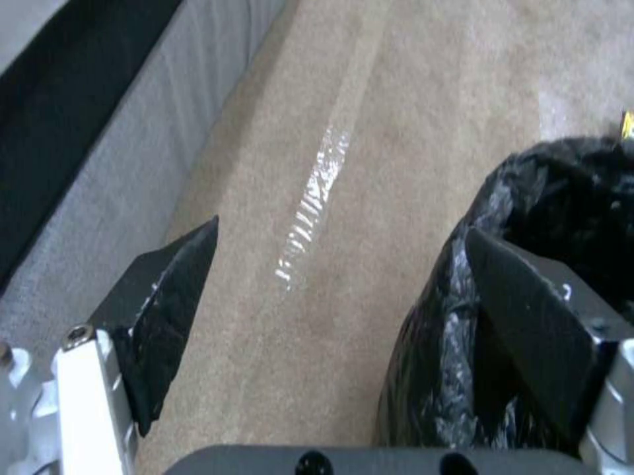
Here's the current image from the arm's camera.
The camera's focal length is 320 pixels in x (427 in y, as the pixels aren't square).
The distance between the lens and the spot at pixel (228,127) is 52.1 cm.
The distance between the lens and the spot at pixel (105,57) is 25.7 cm.
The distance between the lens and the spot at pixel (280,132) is 52.6 cm.
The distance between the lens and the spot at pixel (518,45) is 64.0 cm.
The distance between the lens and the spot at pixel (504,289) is 11.2 cm.
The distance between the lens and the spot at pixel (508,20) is 66.3 cm.
